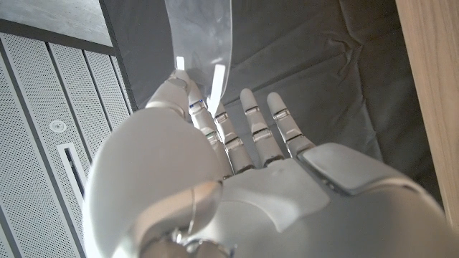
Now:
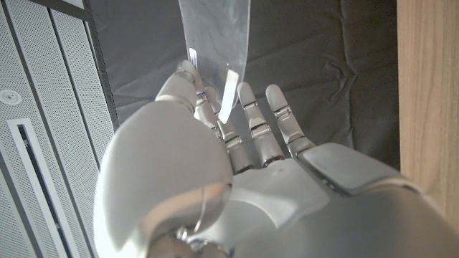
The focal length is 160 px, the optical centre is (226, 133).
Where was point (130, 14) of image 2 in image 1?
[148, 36]
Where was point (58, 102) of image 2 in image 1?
[93, 125]
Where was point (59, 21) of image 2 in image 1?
[90, 58]
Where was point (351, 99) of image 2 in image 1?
[360, 69]
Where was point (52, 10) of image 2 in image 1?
[85, 51]
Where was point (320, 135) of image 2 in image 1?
[333, 112]
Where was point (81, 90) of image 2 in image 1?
[111, 114]
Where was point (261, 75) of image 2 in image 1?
[266, 64]
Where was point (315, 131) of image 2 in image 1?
[328, 109]
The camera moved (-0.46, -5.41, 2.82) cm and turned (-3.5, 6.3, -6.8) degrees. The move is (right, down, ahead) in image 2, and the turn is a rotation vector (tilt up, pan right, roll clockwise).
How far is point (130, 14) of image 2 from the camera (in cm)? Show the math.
Same point in image 1: (148, 36)
Lens distortion: small, but non-square pixels can throw off triangulation
Estimated depth ~ 52.9 cm
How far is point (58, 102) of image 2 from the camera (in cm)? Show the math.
Same point in image 1: (93, 125)
Lens distortion: small
With the camera's turn undone = (93, 125) rotated by (3.5, -6.3, 6.8) degrees = (62, 95)
Shift in y = 95 - 102 = -7 px, too small to triangulate
Estimated depth ~ 98.5 cm
